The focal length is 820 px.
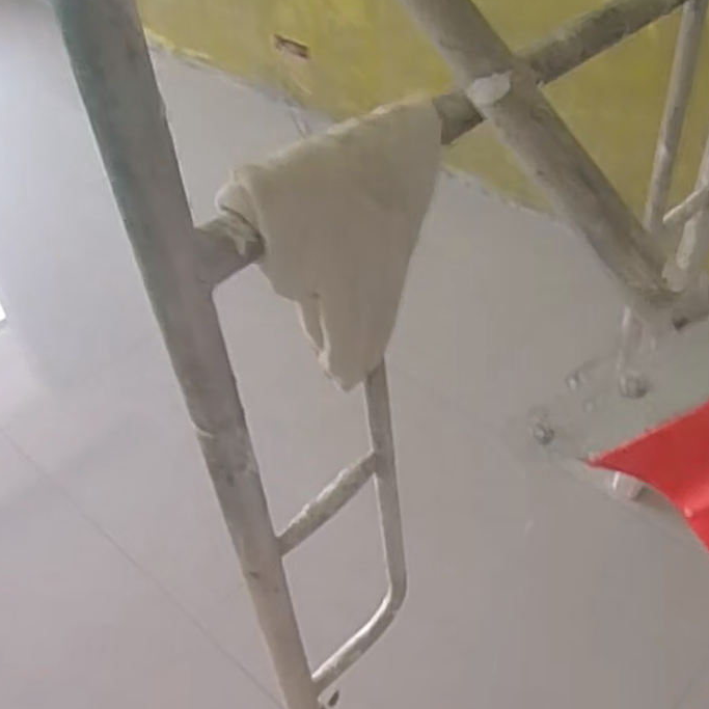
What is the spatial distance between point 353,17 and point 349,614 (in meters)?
2.027

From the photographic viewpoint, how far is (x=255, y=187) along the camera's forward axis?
0.588 meters

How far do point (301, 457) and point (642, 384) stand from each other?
866 millimetres

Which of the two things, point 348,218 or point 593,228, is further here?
point 348,218

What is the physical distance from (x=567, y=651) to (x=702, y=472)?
3.933 feet

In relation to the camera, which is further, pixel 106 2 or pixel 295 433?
pixel 295 433

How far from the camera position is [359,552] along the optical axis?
1361 mm

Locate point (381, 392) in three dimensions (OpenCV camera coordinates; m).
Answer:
(0.028, 0.040, 0.856)

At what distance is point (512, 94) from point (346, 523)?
3.710 ft

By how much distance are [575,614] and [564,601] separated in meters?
0.027

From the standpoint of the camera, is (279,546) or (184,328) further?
(279,546)

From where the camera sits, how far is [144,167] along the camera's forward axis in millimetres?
517

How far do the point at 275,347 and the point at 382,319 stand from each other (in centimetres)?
38.5

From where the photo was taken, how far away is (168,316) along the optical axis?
597mm

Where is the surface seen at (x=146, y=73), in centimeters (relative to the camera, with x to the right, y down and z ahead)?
(-12.1, -16.3, 48.8)

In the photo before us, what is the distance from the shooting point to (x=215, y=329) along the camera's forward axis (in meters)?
0.624

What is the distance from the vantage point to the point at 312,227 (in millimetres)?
604

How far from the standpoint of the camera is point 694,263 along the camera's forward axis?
4.464ft

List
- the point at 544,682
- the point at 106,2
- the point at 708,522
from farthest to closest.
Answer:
the point at 544,682, the point at 106,2, the point at 708,522

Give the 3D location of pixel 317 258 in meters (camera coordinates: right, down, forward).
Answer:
(-0.028, -0.070, 0.610)

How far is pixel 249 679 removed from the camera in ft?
5.328

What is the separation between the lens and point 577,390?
298mm

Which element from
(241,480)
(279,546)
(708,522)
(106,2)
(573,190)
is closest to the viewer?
(708,522)
